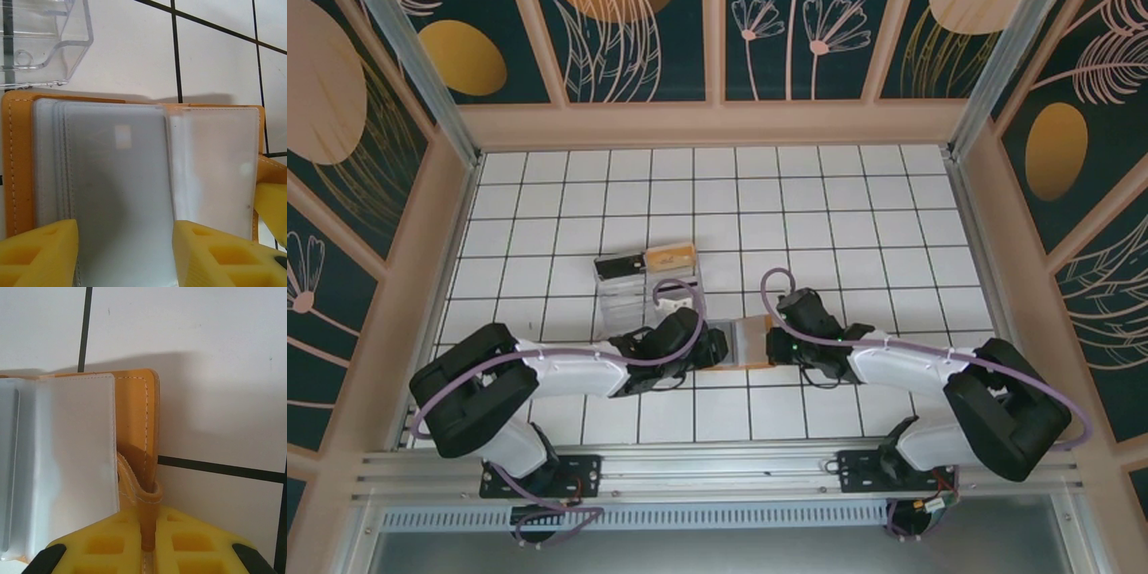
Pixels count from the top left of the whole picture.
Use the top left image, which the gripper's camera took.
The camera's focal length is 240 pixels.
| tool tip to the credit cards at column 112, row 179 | 23 millimetres |
